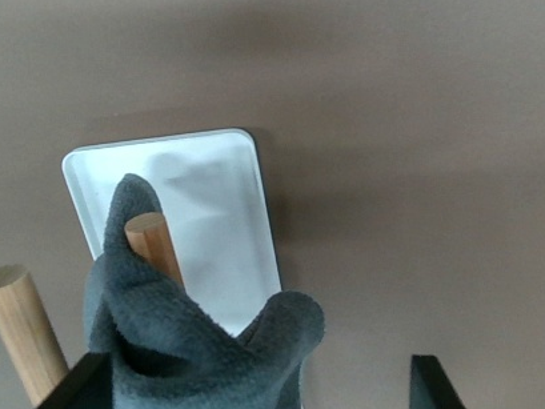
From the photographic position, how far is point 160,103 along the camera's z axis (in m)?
0.272

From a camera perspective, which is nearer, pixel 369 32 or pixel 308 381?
pixel 369 32

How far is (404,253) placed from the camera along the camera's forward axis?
308 mm

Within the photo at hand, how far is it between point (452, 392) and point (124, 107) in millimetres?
214

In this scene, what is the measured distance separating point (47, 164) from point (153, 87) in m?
0.078

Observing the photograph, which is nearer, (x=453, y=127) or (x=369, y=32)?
(x=369, y=32)

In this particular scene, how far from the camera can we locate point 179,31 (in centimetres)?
25.5

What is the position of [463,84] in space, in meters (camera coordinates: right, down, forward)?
(0.099, -0.062, 0.260)

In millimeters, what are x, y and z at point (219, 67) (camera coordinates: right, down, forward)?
(-27, -70, 262)

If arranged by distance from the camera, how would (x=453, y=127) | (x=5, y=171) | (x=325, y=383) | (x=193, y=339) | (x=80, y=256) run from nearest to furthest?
(x=193, y=339) → (x=453, y=127) → (x=5, y=171) → (x=80, y=256) → (x=325, y=383)

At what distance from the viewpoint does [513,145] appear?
0.273 meters

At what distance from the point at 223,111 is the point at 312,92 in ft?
0.158

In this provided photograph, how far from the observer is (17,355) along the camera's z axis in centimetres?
17.5

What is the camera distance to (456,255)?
12.09 inches

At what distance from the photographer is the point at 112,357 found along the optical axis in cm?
16.2

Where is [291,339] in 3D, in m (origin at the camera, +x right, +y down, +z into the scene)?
(0.007, 0.046, 0.182)

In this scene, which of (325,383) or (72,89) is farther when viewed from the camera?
(325,383)

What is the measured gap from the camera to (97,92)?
0.890ft

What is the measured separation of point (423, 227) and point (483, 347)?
4.05 inches

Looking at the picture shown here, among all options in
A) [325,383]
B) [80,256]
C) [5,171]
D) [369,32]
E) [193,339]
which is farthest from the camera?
[325,383]

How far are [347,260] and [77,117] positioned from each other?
0.173m

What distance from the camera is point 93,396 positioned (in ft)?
0.469

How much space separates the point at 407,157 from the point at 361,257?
6.9 cm
